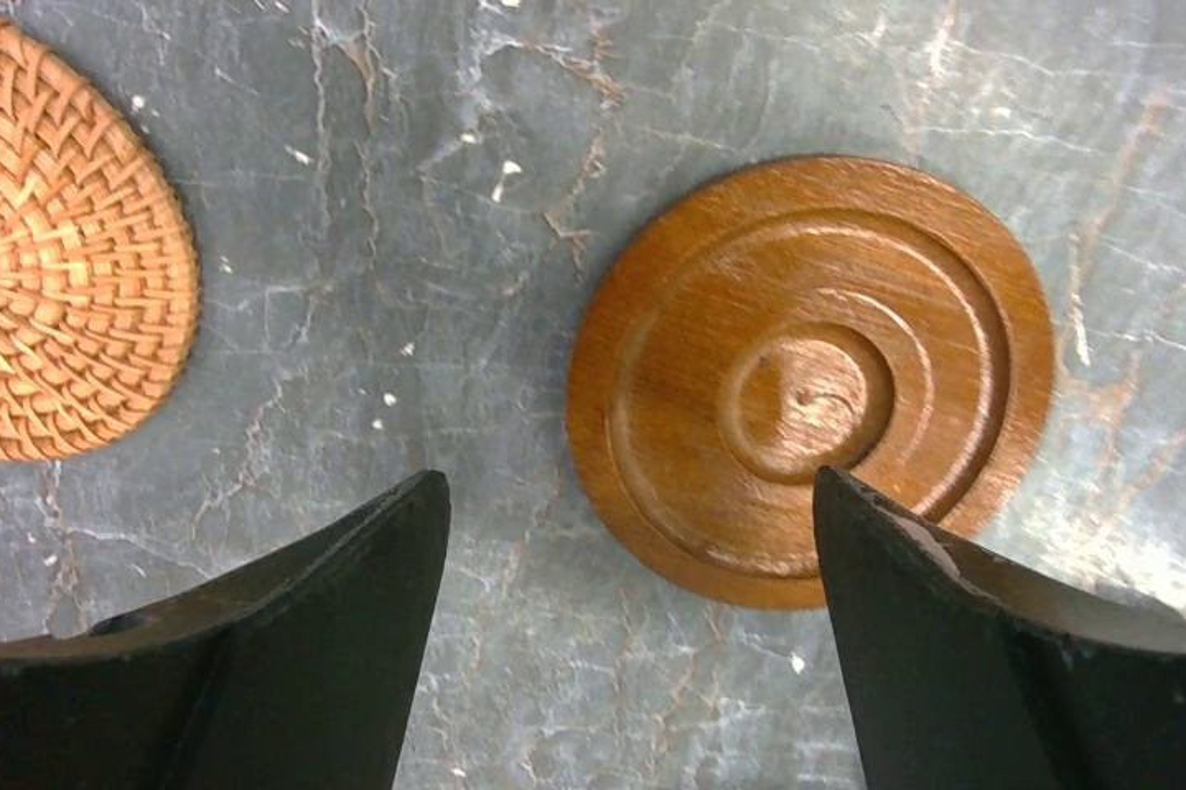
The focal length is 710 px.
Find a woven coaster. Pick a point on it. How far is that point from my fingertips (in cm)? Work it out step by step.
Where the fingertips would meet: pixel (627, 486), depth ≈ 14.9 cm
Woven coaster: pixel (60, 247), depth ≈ 14.7 cm
Forward = object depth - fingertip depth = 14.7 - 14.9 = -0.2 cm
Right of the fingertips ≈ -11.8 cm
Down from the fingertips ≈ -5.0 cm
Distance = √(forward² + right² + down²) = √((-0.2)² + (-11.8)² + (-5.0)²) = 12.8 cm
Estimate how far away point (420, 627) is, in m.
0.129
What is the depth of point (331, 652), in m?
0.091
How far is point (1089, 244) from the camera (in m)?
0.158
